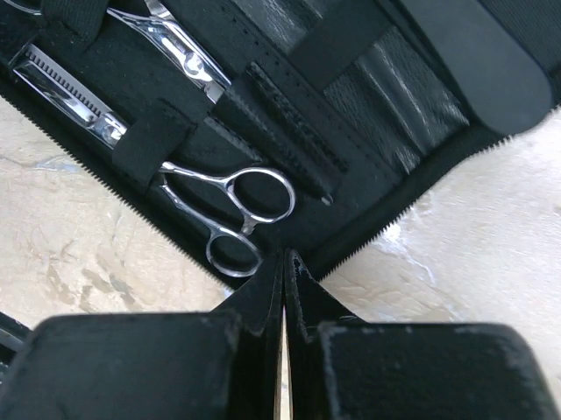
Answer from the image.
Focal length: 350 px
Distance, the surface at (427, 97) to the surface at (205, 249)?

Approx. 11.0 cm.

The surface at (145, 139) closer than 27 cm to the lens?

Yes.

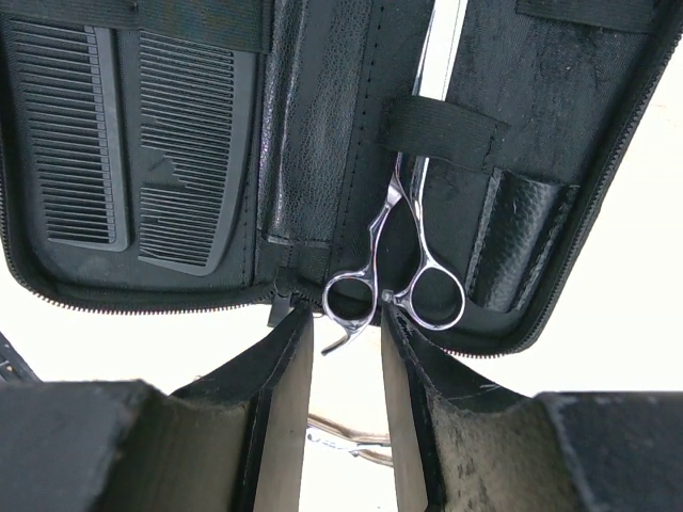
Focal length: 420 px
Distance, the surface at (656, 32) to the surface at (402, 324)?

Approx. 12.0 cm.

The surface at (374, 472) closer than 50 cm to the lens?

Yes.

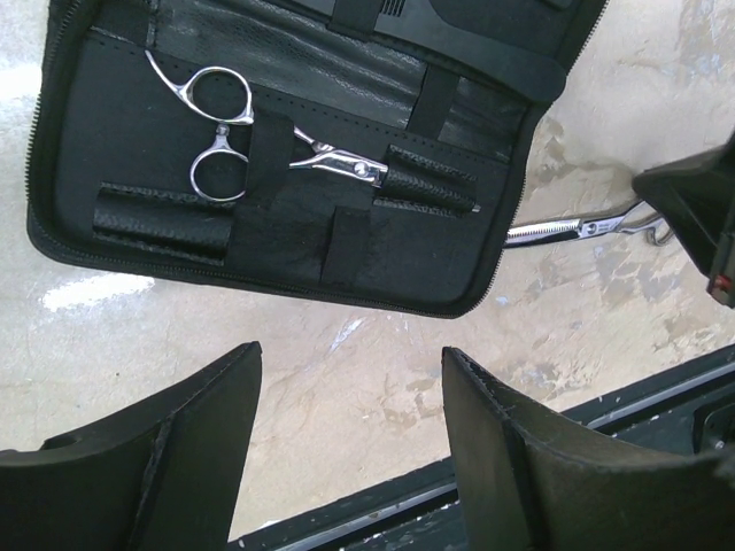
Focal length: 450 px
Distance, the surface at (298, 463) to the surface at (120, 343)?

Approx. 12.5 cm.

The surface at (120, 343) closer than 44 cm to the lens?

Yes.

